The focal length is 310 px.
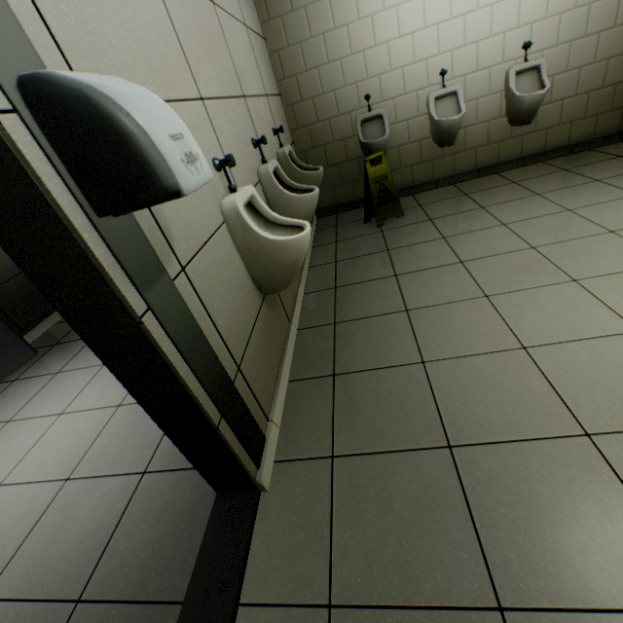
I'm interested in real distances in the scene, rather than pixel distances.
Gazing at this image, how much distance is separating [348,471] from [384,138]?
3399 millimetres

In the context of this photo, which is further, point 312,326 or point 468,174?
point 468,174

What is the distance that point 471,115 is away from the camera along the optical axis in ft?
11.6

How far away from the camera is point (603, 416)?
123 cm

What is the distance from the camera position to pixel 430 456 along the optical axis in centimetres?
129

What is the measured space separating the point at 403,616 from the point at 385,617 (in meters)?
0.05

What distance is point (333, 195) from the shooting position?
4.13 m

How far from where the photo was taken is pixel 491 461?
1208mm

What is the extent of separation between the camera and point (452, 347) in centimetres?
174

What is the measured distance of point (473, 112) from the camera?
351 cm

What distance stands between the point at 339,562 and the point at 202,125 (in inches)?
73.4

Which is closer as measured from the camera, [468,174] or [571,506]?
[571,506]

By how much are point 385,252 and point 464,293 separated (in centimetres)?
98

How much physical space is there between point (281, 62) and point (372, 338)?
10.7 ft

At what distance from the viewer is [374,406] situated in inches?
61.5

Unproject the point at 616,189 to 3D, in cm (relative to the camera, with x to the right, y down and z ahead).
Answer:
(263, -105, 269)

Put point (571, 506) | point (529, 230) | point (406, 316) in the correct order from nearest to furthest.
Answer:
point (571, 506)
point (406, 316)
point (529, 230)

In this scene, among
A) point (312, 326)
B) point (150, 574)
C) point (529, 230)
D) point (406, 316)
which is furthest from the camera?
point (529, 230)

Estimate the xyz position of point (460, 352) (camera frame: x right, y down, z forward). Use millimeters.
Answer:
(810, 224, 1688)

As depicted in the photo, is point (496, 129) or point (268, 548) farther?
point (496, 129)

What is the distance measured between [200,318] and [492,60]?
4090 mm

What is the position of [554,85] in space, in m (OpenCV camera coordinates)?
(2.59, -2.42, 3.33)

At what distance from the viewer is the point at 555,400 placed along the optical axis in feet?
4.38
